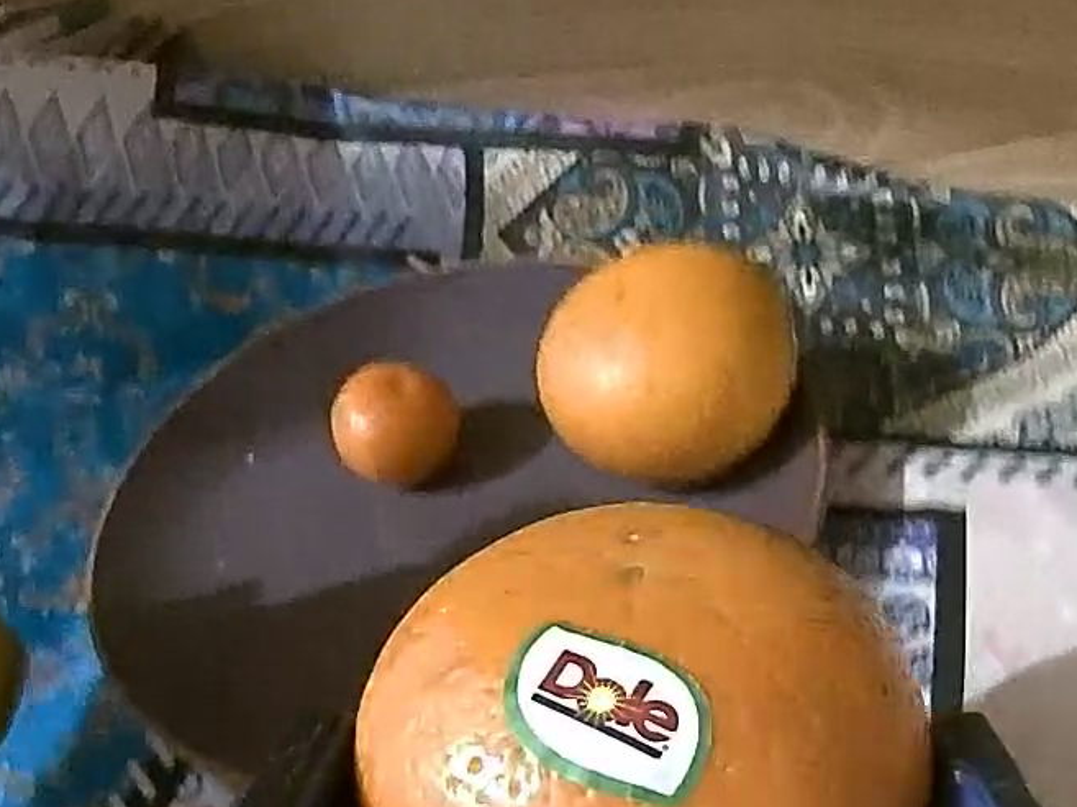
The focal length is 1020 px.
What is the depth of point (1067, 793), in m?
0.18
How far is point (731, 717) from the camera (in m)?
0.09
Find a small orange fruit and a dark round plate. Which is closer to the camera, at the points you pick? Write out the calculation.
Small orange fruit: at (666, 360), depth ≈ 22.9 cm
Dark round plate: at (256, 573), depth ≈ 25.4 cm
Compare the depths: 22.9 < 25.4
Closer: small orange fruit
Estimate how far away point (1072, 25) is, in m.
0.27
